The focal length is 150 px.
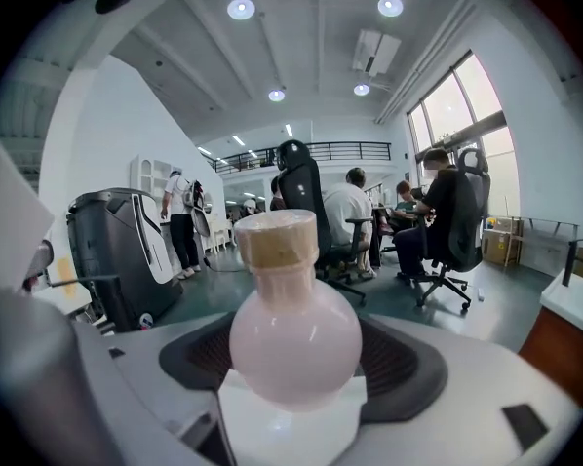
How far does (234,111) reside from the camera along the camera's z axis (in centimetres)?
522.0

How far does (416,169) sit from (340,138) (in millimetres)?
3296

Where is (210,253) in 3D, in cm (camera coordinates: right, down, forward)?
(-191.4, 47.7, 318.6)

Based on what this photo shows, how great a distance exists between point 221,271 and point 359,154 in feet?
21.559

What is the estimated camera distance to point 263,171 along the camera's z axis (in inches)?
231.33

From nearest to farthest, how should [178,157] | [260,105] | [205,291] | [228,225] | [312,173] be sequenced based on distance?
1. [312,173]
2. [205,291]
3. [178,157]
4. [228,225]
5. [260,105]

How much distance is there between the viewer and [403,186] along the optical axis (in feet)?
6.214

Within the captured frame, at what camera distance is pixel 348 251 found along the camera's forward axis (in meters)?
0.949

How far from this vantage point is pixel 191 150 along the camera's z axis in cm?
283.5

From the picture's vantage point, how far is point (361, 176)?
4.203ft

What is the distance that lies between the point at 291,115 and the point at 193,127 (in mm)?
4571

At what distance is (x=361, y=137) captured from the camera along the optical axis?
543.4 cm

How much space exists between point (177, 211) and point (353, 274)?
7.852 ft

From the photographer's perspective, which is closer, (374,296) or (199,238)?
(374,296)

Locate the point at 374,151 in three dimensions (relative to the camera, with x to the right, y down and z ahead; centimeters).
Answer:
(352.9, -353.1, 537.0)

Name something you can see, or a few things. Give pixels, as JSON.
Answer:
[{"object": "bottle", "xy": [294, 330]}]

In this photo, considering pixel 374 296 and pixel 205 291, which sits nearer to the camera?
pixel 374 296

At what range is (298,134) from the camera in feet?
19.250
